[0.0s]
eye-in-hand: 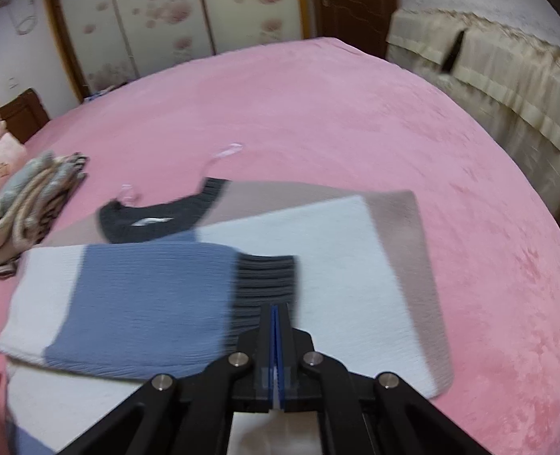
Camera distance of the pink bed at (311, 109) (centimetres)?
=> about 36.2 cm
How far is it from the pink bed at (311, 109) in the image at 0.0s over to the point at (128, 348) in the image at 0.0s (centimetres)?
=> about 39.2 cm
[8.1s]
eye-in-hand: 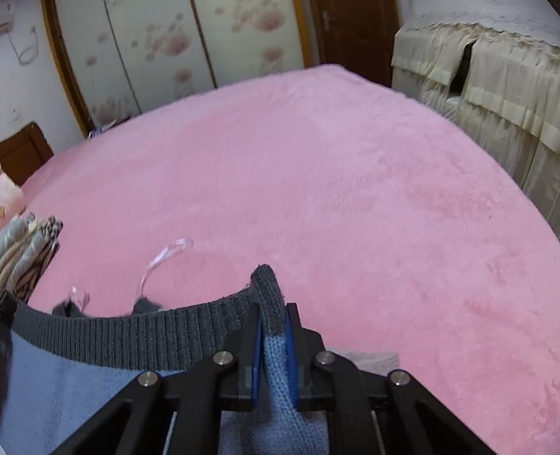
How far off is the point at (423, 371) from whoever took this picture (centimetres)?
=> about 11.7 cm
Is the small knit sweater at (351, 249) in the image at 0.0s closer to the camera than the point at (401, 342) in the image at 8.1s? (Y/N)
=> N
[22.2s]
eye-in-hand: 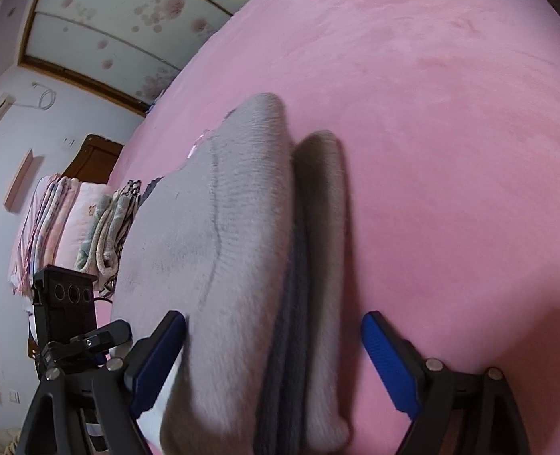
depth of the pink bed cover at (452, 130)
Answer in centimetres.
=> about 8.0 cm
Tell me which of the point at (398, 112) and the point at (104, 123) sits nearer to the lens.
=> the point at (398, 112)
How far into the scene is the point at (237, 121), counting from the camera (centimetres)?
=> about 11.3 cm
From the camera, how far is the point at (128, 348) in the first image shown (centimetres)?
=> about 13.9 cm
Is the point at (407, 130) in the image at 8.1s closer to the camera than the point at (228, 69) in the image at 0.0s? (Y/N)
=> Y
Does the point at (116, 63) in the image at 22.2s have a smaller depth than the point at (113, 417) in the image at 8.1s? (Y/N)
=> N
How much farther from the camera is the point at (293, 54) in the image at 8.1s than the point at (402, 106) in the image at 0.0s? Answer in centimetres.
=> 116.7 cm
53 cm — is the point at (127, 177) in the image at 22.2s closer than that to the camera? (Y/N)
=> N
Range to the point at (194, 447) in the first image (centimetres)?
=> about 3.7 cm
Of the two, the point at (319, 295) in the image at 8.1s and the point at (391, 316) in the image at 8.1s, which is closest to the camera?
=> the point at (391, 316) in the image at 8.1s
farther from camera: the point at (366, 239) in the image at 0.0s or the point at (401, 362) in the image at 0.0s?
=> the point at (366, 239) in the image at 0.0s
